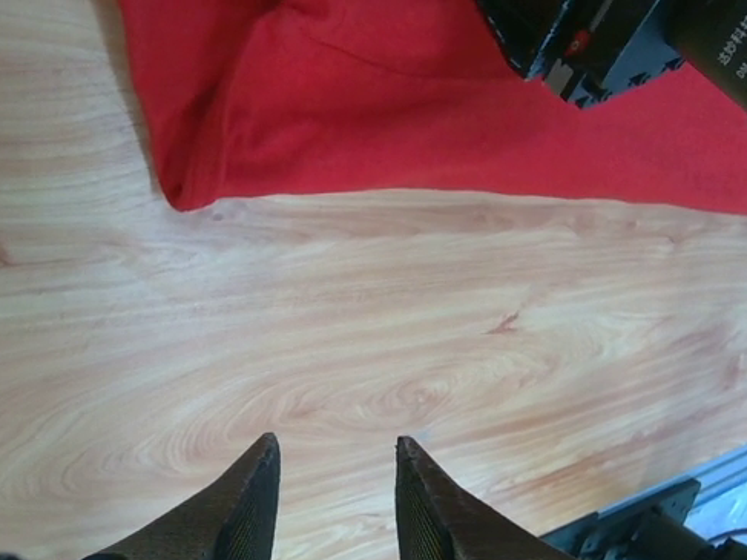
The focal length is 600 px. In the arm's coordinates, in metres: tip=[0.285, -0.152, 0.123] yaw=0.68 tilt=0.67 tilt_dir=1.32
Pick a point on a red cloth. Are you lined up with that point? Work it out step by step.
Red cloth: pixel (296, 95)
Going straight down, the gripper lands at: (180, 306)
Offset right in the image ≈ 0.045 m
Offset up in the image ≈ 0.076 m
Image right, in the arm's axes = (cos(yaw), sin(yaw)) = (cos(0.68), sin(0.68)) = (0.778, 0.629)
Image up, in the arm's axes = (-sin(yaw), cos(yaw)) = (-0.629, 0.778)
Move = offset right · image right + offset up · image up = 0.045 · (0.778, 0.629) + 0.076 · (-0.629, 0.778) = (-0.013, 0.087) m
New position = tip + move = (0.285, -0.152) + (-0.013, 0.087) = (0.272, -0.065) m
Length of the move = √((-0.013)² + 0.087²) = 0.088 m
Lined up (within 0.02 m)? 0.088 ≥ 0.02, so no
